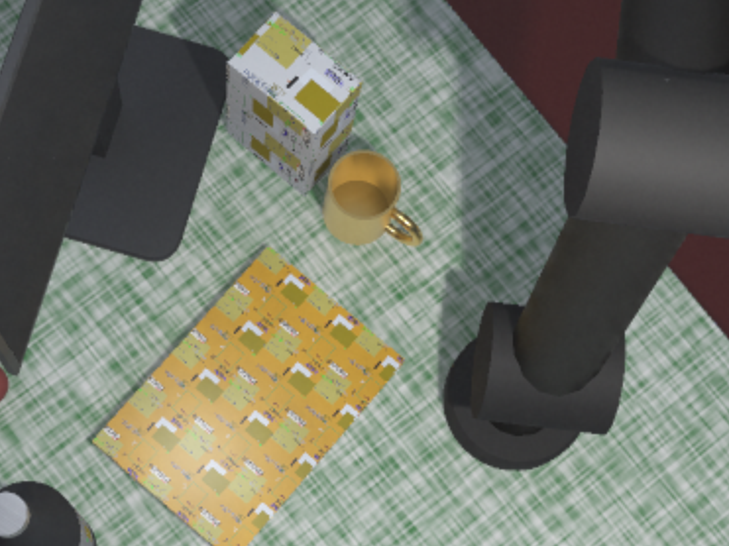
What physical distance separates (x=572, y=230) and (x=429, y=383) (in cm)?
40.0

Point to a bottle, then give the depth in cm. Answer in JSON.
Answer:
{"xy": [36, 537], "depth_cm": 108.5}

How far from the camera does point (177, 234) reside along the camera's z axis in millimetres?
1389

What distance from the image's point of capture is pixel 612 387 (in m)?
1.194

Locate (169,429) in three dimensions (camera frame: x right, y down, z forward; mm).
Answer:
(-174, 140, 1331)

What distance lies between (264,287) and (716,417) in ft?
1.437

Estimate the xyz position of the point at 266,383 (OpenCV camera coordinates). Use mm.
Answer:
(-89, 100, 1349)

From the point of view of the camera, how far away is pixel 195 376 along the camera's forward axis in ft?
4.415

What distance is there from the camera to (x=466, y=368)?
135.4cm

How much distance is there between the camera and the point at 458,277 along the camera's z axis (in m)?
1.412

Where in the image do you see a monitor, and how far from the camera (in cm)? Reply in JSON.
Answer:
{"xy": [67, 110], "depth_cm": 113.4}

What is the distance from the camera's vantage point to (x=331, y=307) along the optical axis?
1.374 meters

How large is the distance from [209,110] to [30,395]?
0.316m

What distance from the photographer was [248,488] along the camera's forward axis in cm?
132.3

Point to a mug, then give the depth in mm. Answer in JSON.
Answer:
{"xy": [366, 195], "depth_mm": 1422}

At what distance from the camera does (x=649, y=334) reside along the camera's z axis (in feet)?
4.640

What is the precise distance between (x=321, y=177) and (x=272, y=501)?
0.314 metres
